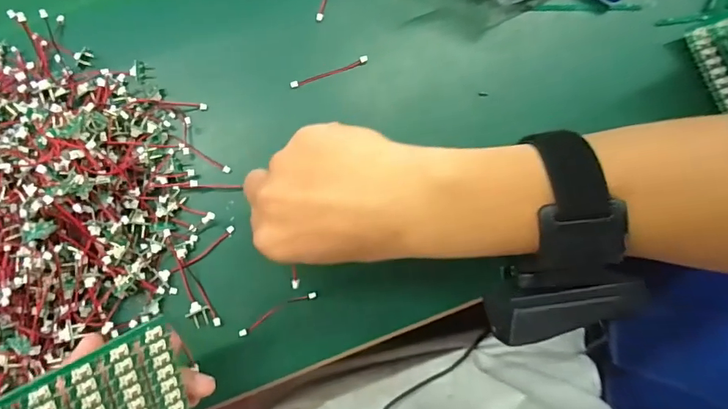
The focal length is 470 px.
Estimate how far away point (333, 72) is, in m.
0.338
